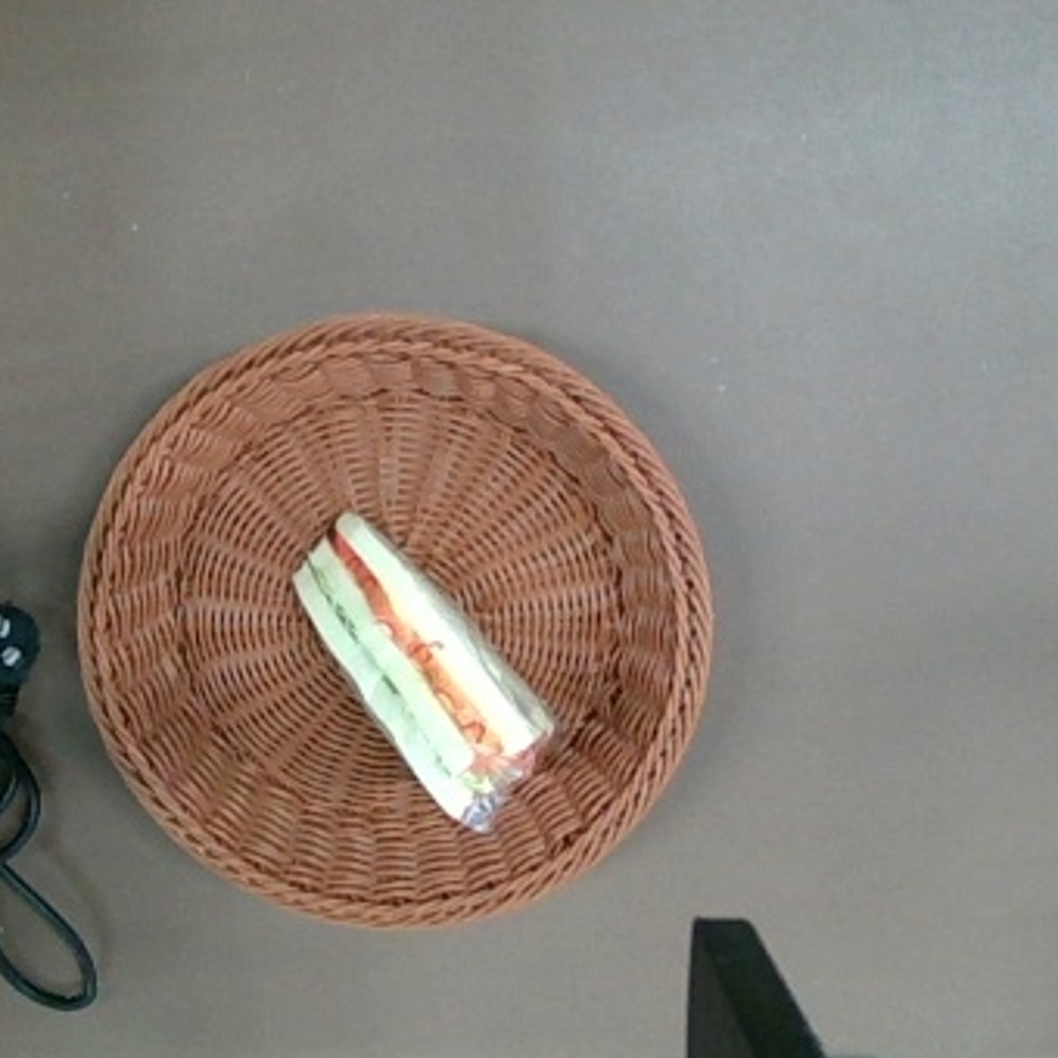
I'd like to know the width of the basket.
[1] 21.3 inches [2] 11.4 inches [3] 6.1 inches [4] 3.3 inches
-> 2
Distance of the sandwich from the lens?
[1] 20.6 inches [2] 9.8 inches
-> 1
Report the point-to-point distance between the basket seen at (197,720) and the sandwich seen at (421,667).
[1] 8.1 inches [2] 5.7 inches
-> 2
